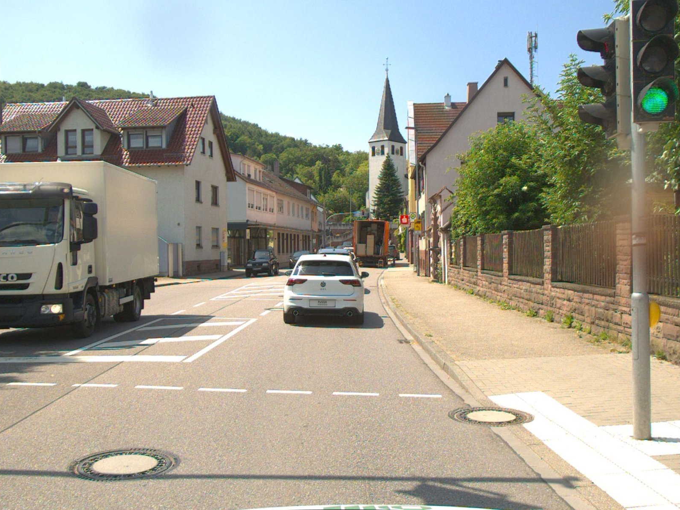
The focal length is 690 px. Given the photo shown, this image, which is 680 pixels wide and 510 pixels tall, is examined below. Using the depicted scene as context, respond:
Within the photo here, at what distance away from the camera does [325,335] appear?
498 inches

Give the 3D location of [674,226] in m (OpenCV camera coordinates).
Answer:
(4.30, -0.34, 8.82)

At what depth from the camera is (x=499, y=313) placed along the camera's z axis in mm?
15387

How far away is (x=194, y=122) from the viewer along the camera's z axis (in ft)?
151

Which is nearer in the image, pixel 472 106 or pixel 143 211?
pixel 143 211

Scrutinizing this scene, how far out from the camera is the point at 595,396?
6990mm

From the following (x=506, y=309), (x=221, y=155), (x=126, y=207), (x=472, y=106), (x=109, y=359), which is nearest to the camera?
(x=109, y=359)

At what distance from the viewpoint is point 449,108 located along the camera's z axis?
63.5 m

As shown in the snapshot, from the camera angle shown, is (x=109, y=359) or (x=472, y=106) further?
(x=472, y=106)

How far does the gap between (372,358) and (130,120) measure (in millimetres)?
39357

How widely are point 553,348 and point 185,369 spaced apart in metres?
5.28

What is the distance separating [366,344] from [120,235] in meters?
5.41

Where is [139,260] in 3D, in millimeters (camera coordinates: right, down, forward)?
(-4345, 112, 14840)

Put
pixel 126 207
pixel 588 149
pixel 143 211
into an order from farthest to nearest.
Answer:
1. pixel 143 211
2. pixel 126 207
3. pixel 588 149

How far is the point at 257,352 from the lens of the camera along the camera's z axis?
10418mm

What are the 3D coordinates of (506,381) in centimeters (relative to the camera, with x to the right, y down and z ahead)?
(191, 139, 791)

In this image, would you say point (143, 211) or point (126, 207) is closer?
point (126, 207)

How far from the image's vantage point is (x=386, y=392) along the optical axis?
7.57 m

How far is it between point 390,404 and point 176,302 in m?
15.4

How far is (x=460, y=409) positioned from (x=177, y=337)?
652 centimetres

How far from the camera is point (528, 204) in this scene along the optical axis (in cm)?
2070

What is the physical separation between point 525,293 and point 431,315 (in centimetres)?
217

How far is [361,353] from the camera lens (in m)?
10.5
